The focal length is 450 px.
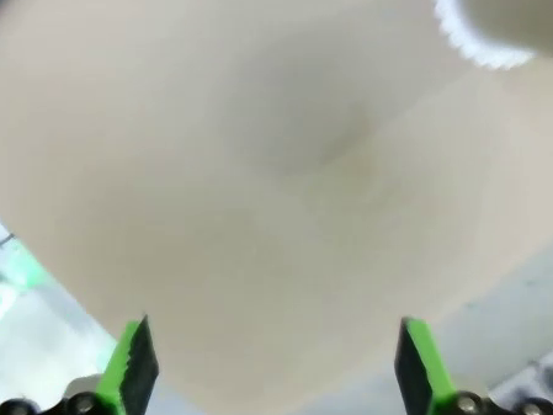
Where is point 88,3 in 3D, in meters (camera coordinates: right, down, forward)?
(-0.130, -0.142, 0.268)

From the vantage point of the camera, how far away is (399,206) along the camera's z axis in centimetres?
32.3

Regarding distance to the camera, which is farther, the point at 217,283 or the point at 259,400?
the point at 259,400

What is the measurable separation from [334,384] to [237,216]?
0.611 ft

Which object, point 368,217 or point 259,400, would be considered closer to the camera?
point 368,217

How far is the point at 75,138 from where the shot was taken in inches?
11.94

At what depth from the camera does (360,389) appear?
145.8cm

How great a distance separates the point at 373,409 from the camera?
4.913 feet

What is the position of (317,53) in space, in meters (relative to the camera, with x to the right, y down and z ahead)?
(0.027, -0.102, 0.284)

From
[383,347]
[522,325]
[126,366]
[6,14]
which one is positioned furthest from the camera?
[522,325]

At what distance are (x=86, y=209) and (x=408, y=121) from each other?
0.815 feet

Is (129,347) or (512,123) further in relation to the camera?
(512,123)

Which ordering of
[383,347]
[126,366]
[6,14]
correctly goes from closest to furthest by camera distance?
1. [126,366]
2. [6,14]
3. [383,347]

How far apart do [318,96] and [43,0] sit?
0.210 meters

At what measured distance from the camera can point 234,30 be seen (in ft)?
0.914

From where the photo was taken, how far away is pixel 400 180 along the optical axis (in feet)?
1.038

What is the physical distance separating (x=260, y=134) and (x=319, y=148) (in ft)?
0.138

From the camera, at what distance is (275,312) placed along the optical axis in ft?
1.165

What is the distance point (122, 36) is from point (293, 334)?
0.268 metres

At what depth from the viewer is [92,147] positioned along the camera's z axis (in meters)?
0.306

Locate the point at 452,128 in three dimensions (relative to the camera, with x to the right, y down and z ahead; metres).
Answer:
(0.128, -0.057, 0.302)

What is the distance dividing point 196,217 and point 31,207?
0.138 metres

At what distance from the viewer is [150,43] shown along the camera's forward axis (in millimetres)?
280
